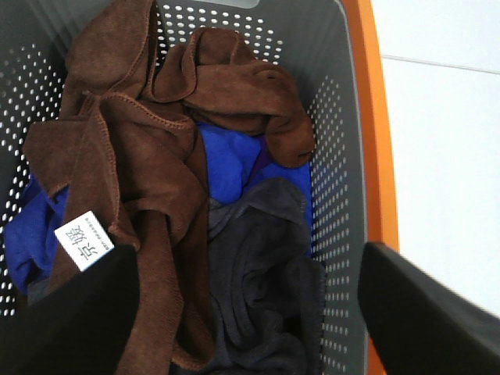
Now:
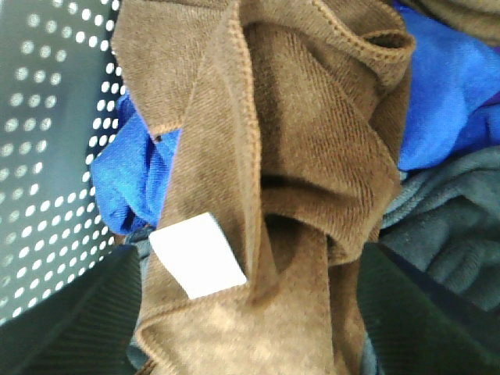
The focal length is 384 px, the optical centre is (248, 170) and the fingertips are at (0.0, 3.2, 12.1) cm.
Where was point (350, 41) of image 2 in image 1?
[159, 120]
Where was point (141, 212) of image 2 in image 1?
[41, 263]
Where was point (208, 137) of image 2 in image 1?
[88, 178]
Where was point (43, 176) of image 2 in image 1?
out of view
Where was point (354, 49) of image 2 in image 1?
[162, 124]
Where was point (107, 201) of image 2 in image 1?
[15, 256]
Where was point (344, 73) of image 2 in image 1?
[162, 138]
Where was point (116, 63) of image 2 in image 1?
[23, 166]
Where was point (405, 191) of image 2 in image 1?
[221, 213]
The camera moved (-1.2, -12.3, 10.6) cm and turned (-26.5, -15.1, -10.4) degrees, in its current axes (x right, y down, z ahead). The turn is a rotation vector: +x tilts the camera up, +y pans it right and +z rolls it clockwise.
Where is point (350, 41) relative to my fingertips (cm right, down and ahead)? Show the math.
In image 1: (159, 120)
Lens distortion: small
With the camera's turn undone = (159, 120) rotated by (26.5, 15.1, 10.4) degrees = (286, -93)
Shift in y = -93 − 41 = -134 px
Pixels from centre = -93 − 170 = -263 px
Depth = (focal length × move down − pixels from centre × move ahead) ÷ shift = (384 × (-12.3) − (-263) × 10.6) ÷ (-134) = (-4723.2 − (-2787.8)) ÷ (-134) = -1935.4 ÷ (-134) = 14.4 cm
Right of the camera = (x − centre x) × depth ÷ focal length = (350 − 248) × 14.4 ÷ 384 = 3.8 cm
Down from the camera = (y − centre y) × depth ÷ focal length = (41 − 170) × 14.4 ÷ 384 = -4.8 cm
From the fingertips = (right, down, depth) − fingertips = (3.8, -4.8, 14.4) − (0.0, 3.2, 12.1) = (3.8, -8.0, 2.3) cm
Between the fingers? no
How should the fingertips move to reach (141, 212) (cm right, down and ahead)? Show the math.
In image 1: (41, 263)
Lens distortion: small
With the camera's turn undone = (41, 263) rotated by (26.5, 15.1, 10.4) degrees = (160, 54)
Shift in y = 54 − 212 = -158 px
Pixels from centre = 54 − 170 = -116 px
Depth = (focal length × move down − pixels from centre × move ahead) ÷ shift = (384 × (-12.3) − (-116) × 10.6) ÷ (-158) = (-4723.2 − (-1229.6)) ÷ (-158) = -3493.6 ÷ (-158) = 22.1 cm
Right of the camera = (x − centre x) × depth ÷ focal length = (141 − 248) × 22.1 ÷ 384 = -6.2 cm
Down from the camera = (y − centre y) × depth ÷ focal length = (212 − 170) × 22.1 ÷ 384 = 2.4 cm
From the fingertips = (right, down, depth) − fingertips = (-6.2, 2.4, 22.1) − (0.0, 3.2, 12.1) = (-6.2, -0.8, 10.0) cm
Between the fingers? no
